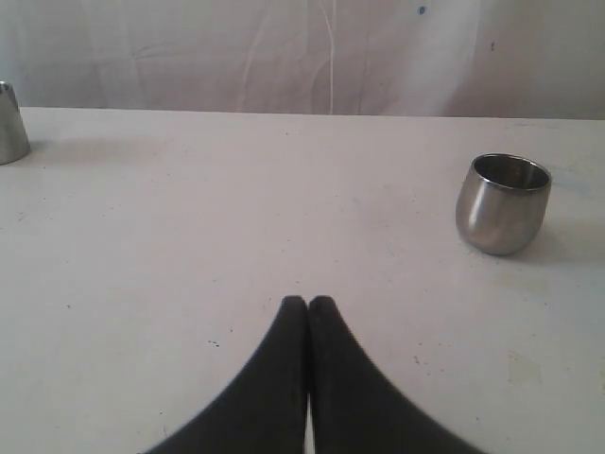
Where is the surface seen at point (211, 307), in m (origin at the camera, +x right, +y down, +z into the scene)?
(-0.069, 0.078, 0.358)

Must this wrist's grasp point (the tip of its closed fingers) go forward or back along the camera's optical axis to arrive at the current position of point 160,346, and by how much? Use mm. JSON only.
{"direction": "forward", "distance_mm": 205}

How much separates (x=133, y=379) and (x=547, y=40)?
73.8 centimetres

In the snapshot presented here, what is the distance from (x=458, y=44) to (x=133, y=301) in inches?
24.41

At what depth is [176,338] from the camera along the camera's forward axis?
331 millimetres

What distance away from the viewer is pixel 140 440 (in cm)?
26.6

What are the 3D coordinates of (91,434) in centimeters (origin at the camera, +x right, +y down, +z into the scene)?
(-12.0, 13.0, 26.8)

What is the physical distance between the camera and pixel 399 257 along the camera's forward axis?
42.3cm

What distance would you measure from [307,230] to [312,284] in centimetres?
8.1

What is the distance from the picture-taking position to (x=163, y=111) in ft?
2.441

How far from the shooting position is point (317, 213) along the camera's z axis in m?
0.484

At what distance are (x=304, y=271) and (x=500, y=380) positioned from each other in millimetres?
167

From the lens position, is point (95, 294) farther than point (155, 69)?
No

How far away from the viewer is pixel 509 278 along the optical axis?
1.325ft

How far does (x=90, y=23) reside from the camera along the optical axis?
0.722 m

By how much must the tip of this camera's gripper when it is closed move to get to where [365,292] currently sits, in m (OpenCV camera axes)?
(0.051, 0.039, 0.259)

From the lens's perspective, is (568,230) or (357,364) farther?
(568,230)

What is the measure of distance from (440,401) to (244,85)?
1.986 feet

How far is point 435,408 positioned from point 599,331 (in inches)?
6.23

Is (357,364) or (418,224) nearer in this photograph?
(357,364)

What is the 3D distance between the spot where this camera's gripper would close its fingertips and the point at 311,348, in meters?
0.030

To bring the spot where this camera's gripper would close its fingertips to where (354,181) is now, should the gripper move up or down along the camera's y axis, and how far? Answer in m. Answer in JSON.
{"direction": "up", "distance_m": 0.062}

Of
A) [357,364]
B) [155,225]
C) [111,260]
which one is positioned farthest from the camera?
[155,225]

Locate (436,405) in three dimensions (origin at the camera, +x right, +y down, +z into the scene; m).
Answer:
(0.084, 0.124, 0.292)

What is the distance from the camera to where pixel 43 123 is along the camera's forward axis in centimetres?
67.1

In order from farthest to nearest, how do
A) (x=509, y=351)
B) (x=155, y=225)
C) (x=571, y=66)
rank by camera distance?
1. (x=571, y=66)
2. (x=155, y=225)
3. (x=509, y=351)

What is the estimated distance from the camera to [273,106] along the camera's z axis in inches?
31.20
